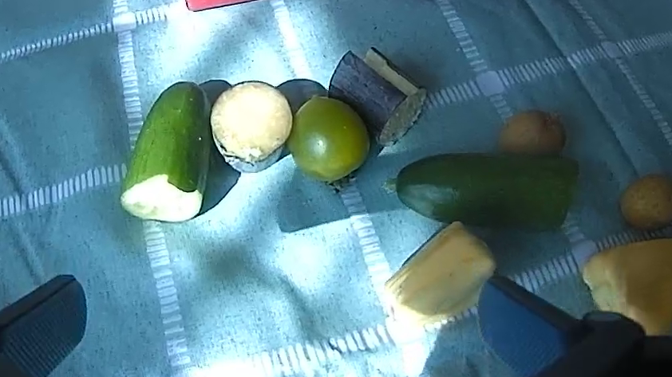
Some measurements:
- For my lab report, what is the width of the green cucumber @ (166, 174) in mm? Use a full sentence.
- Side to side, the width of the green cucumber @ (166, 174) is about 32 millimeters.
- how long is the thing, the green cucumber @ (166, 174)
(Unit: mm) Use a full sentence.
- From one end to the other, the green cucumber @ (166, 174) is roughly 64 millimeters.
